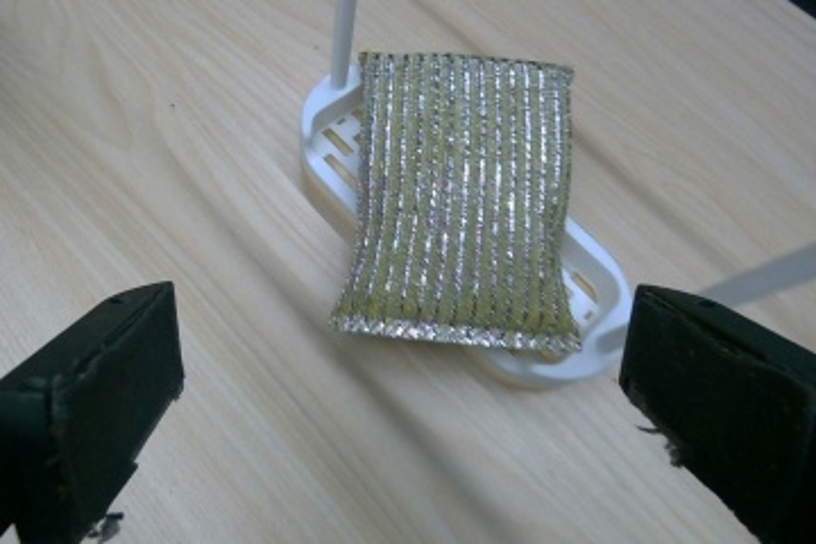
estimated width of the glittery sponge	8.2 cm
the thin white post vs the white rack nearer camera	the thin white post
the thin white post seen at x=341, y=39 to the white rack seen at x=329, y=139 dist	4.5 cm
